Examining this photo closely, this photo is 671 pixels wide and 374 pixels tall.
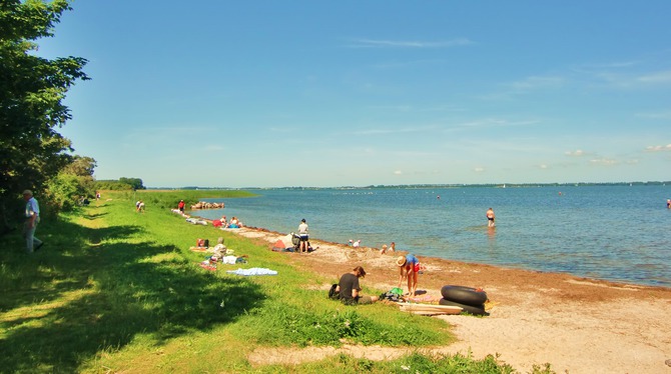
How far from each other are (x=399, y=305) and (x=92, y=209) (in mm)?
38960

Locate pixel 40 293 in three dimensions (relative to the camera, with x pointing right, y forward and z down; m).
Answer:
(-6.75, 9.47, 2.44)

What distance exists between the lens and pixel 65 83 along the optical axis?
13844mm

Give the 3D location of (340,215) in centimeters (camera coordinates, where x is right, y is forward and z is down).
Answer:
(68, 6241, 431)

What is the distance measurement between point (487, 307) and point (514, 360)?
4976 millimetres

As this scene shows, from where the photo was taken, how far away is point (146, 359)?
6.38m

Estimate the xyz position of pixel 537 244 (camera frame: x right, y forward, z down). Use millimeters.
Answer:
(14577, 29875, 4160)

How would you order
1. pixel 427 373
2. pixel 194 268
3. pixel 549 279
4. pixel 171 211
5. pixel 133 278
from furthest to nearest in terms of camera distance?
pixel 171 211 > pixel 549 279 > pixel 194 268 > pixel 133 278 > pixel 427 373

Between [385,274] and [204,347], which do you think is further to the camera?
[385,274]

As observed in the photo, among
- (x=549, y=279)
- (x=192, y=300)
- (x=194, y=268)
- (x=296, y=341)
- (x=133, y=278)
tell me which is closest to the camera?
(x=296, y=341)

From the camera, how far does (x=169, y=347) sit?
22.5ft

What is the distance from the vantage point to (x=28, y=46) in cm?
1709

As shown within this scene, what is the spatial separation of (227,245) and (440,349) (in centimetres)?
1662

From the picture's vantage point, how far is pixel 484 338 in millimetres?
9438

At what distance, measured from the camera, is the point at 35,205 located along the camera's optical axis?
12.8m

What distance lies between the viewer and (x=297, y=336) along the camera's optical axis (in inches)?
306

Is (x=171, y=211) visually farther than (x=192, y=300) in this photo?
Yes

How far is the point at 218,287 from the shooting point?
10594mm

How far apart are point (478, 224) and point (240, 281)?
124ft

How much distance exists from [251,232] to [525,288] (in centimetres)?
2505

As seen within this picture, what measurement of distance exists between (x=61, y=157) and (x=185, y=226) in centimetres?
1039

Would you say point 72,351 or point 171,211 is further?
point 171,211

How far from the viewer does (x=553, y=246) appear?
94.1 ft
